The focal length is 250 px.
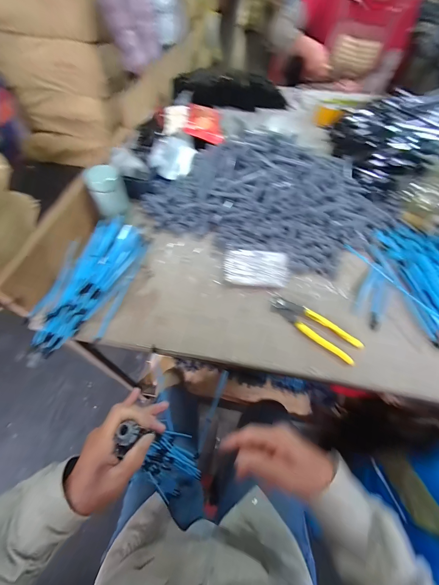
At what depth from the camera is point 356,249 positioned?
21.30 inches

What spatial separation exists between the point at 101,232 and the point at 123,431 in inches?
14.44

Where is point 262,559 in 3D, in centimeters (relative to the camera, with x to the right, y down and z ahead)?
(6.5, 40.1, 37.2)

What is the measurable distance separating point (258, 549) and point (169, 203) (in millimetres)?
667

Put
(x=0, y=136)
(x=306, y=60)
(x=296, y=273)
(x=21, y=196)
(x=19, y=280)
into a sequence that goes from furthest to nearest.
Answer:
(x=0, y=136) → (x=21, y=196) → (x=306, y=60) → (x=296, y=273) → (x=19, y=280)

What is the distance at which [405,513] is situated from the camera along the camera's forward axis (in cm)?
49.8

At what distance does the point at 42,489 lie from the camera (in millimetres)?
259

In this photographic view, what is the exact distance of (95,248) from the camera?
469 mm

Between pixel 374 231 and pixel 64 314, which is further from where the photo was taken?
pixel 374 231

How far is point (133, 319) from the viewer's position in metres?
0.456

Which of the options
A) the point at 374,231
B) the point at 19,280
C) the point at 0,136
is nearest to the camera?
the point at 19,280

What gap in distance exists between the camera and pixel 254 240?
548mm

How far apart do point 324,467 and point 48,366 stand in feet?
3.905

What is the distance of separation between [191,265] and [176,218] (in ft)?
0.420

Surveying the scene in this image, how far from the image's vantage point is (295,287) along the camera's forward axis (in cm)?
50.0

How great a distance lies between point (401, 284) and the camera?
488mm

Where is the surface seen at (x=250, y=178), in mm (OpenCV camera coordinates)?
(71, -260, 565)

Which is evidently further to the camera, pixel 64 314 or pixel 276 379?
pixel 276 379

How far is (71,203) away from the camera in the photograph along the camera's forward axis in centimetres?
50.1

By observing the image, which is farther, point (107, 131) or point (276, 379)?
point (107, 131)

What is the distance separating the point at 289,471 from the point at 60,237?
55.2 centimetres

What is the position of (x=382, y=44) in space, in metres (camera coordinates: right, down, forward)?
(0.657, -1.004, 1.002)

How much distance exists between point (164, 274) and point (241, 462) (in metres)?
0.360
